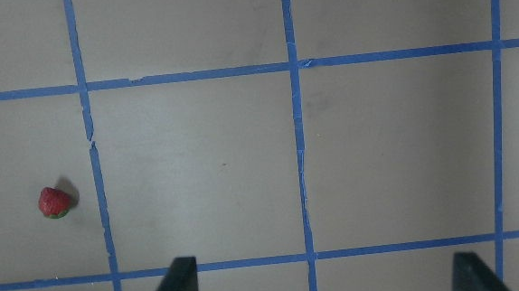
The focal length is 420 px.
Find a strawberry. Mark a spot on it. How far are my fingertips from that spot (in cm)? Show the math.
Where the fingertips would meet: at (322, 264), depth ~ 16.0 cm
Strawberry: at (55, 202), depth ~ 47.8 cm
Ahead = object depth - fingertip depth = 47.8 - 16.0 = 31.8 cm
Right of the fingertips ~ -28.0 cm
Down from the fingertips ~ 4.5 cm
Straight-line distance = sqrt(ahead**2 + right**2 + down**2) = sqrt(31.8**2 + (-28.0)**2 + 4.5**2) = 42.6 cm
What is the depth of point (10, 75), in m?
0.476
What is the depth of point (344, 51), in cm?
48.2
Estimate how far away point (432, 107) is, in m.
0.495
